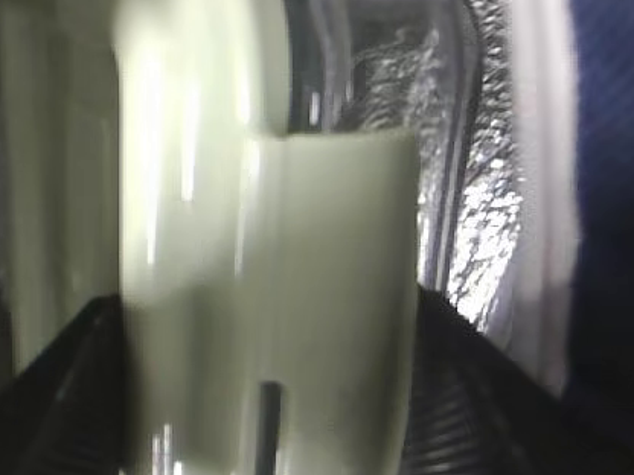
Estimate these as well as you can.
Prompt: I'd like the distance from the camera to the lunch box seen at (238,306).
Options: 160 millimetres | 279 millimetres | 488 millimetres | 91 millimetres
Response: 91 millimetres

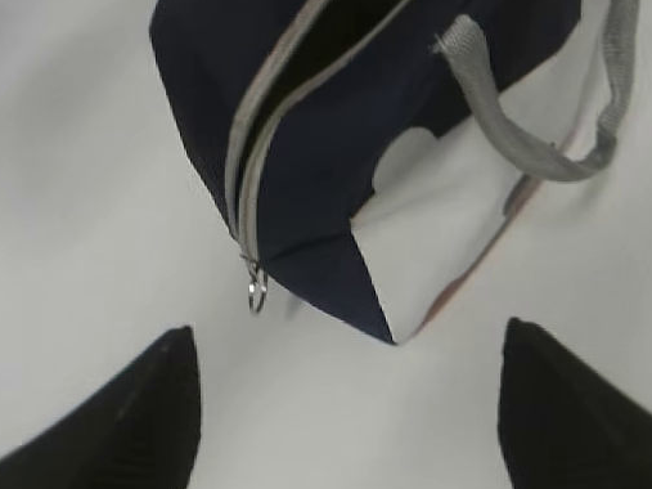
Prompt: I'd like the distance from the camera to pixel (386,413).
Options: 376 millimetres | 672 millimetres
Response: 376 millimetres

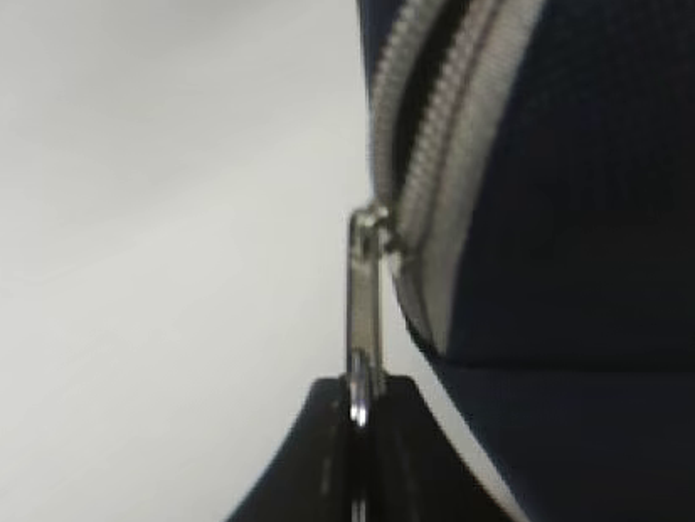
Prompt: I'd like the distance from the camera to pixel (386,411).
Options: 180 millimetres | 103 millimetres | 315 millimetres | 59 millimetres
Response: 103 millimetres

